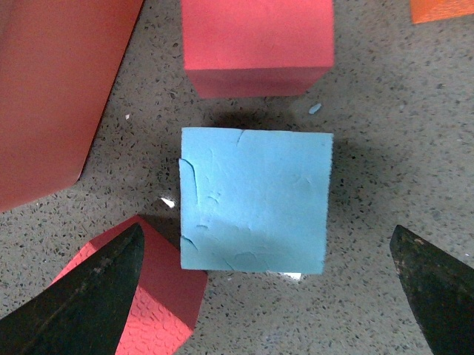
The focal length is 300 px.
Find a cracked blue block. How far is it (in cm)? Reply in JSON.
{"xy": [255, 185], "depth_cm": 11.7}
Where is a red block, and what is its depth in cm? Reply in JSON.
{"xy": [270, 47], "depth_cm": 11.3}
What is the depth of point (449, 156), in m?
0.176
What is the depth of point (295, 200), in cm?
11.7
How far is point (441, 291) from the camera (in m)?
0.078
